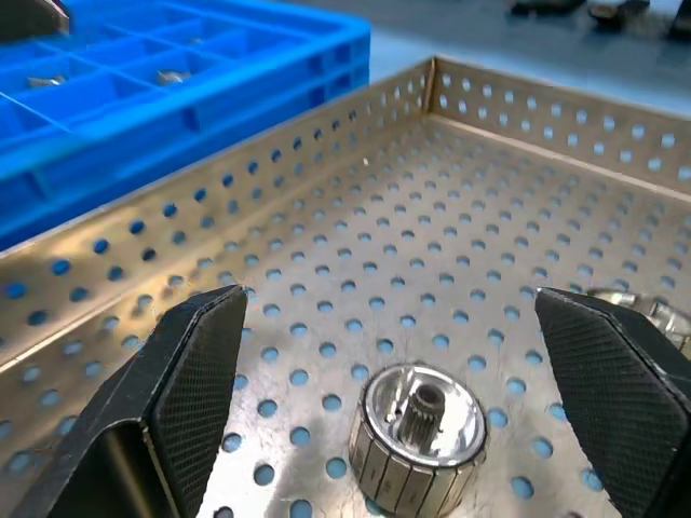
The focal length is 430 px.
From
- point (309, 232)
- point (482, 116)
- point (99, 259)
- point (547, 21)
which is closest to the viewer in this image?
point (99, 259)

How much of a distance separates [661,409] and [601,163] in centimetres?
23.9

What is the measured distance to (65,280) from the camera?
0.513 ft

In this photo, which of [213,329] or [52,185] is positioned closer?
[213,329]

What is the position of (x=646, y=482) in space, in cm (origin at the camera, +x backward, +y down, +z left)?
(-6.4, 3.4, -4.7)

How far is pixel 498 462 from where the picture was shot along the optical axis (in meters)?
0.128

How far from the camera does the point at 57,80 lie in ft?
0.878

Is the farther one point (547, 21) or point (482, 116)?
point (547, 21)

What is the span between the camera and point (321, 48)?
9.24 inches

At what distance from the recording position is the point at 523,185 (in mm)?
242

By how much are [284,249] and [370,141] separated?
0.109 m

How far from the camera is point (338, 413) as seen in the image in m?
0.140

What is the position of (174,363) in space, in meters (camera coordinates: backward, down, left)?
(-0.066, 0.016, 0.026)

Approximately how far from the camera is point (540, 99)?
265 mm

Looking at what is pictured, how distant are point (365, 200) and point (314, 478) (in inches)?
5.69

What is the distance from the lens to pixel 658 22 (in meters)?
0.489

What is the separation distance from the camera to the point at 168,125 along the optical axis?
0.609 feet

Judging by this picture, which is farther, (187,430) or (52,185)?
(52,185)

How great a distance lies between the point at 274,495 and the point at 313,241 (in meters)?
0.114

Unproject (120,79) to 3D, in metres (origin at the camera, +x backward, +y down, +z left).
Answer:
(-0.256, -0.112, 0.134)

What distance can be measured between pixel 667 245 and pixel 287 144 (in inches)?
7.65

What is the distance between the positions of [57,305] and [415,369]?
133mm

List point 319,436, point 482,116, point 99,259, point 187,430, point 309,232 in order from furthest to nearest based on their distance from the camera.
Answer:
point 482,116 → point 309,232 → point 99,259 → point 319,436 → point 187,430
